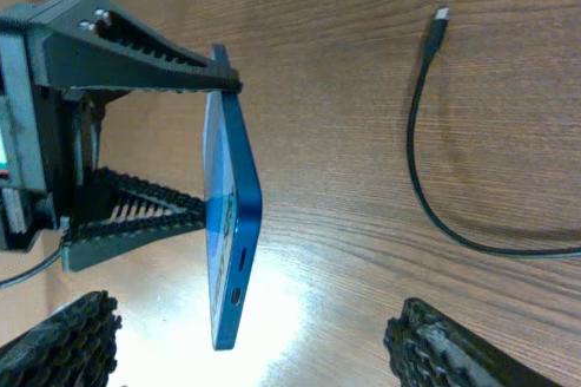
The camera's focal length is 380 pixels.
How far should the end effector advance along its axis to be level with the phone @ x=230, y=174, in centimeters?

I'd say 3.8 cm.

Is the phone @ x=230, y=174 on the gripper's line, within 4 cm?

yes

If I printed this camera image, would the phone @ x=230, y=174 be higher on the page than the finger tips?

Yes.

